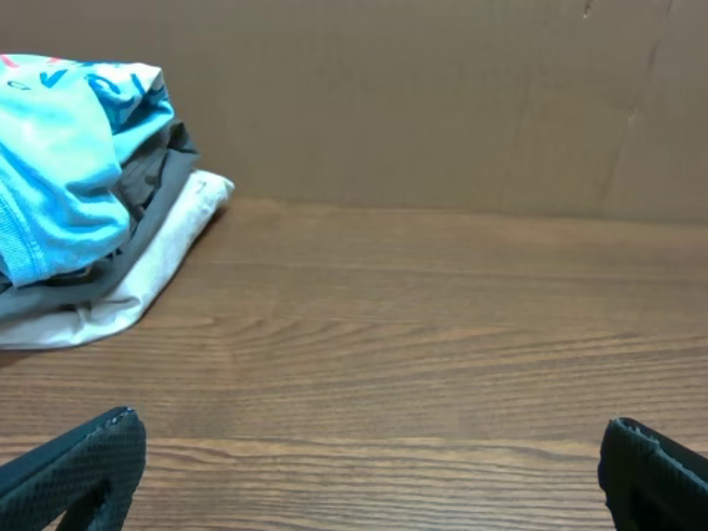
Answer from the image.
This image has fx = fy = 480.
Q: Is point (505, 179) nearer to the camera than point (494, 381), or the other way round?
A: point (494, 381)
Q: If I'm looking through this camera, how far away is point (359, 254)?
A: about 51.1 cm
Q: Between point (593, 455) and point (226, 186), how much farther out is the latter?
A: about 24.8 cm
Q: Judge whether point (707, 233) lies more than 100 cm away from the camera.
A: no
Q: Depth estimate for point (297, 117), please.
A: about 56.6 cm
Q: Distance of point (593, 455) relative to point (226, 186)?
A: about 44.3 cm
